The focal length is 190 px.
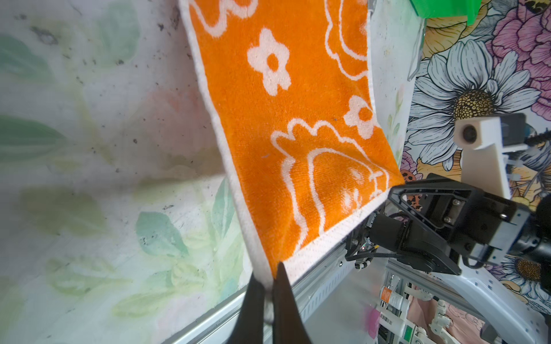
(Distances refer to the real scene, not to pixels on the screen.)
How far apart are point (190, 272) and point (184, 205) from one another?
2.18 inches

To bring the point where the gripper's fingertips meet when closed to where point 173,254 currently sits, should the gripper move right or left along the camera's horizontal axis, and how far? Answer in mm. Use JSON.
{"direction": "left", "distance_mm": 70}

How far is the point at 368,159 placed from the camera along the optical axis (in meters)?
0.23

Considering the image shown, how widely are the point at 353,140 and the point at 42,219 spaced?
252mm

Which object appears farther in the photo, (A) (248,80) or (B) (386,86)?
(B) (386,86)

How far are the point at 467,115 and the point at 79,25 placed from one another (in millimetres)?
777

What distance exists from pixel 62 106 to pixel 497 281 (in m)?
0.64

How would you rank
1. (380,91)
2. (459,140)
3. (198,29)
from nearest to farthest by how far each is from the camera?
(198,29) < (459,140) < (380,91)

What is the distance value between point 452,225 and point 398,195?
0.06 m

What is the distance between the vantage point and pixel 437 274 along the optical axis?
37.4 cm

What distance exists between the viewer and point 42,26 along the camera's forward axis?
0.09m

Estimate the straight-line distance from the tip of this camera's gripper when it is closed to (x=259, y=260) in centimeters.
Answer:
1.7

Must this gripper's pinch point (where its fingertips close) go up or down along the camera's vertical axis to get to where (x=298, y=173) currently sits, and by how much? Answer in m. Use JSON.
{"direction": "up", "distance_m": 0.046}

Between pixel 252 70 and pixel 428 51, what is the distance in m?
0.69

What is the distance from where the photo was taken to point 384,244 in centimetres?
40.1

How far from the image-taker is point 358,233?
15.44 inches

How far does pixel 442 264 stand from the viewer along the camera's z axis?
341 mm

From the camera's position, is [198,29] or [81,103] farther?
[198,29]

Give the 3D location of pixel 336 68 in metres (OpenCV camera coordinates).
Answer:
(0.079, -0.106, 0.225)

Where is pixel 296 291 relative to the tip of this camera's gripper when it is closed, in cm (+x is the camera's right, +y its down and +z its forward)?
(4.2, 12.1, 18.7)

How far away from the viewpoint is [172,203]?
13.7cm

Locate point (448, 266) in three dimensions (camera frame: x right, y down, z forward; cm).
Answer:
(31.6, 16.5, 33.8)

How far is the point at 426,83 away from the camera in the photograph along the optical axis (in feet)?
1.92

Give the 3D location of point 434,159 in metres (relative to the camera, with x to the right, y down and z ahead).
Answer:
(0.509, -0.018, 0.592)

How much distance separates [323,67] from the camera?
21.2cm

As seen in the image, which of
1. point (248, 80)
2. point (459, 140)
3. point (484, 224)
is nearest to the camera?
point (248, 80)

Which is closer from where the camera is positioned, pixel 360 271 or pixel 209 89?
pixel 209 89
